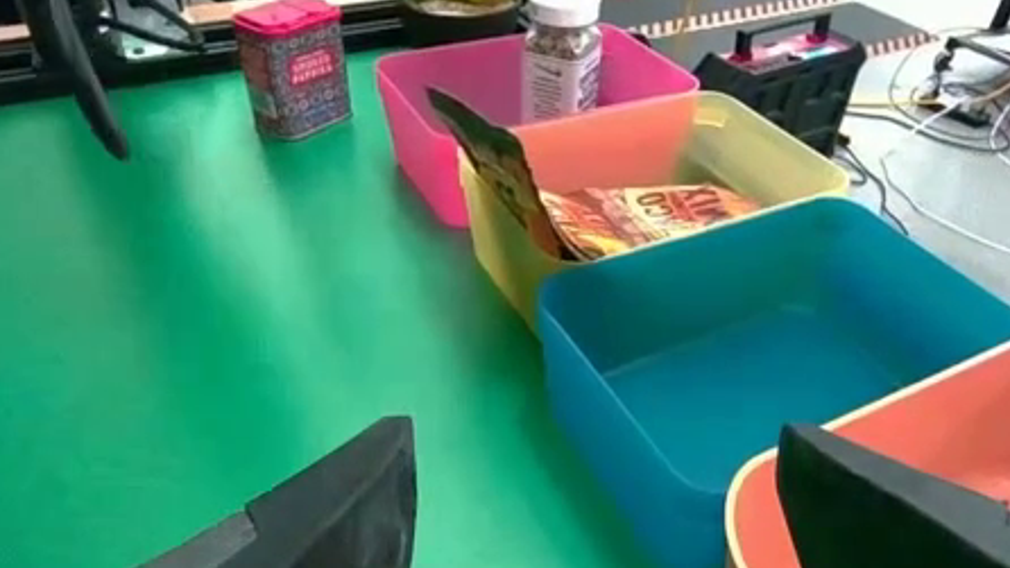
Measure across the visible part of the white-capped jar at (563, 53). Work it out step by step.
Physical span ≈ 5.1 cm
Edges: (521, 53), (601, 53)
Apparent span = 601 - 521 = 80 px
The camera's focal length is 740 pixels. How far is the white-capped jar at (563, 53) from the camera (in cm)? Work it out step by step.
Depth = focal length · physical span / apparent span = 740 · 5.1 / 80 = 47.2 cm
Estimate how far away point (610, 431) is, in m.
0.285
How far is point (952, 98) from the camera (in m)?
2.553
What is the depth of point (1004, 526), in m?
0.071
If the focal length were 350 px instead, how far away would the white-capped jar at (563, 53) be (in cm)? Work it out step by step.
Depth = focal length · physical span / apparent span = 350 · 5.1 / 80 = 22.3 cm
